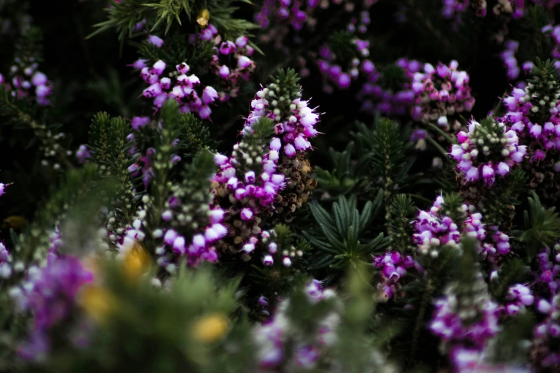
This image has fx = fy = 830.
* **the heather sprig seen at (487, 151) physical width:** 2.7 cm
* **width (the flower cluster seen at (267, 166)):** 4.1 cm
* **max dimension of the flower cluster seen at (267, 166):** 7.7 cm
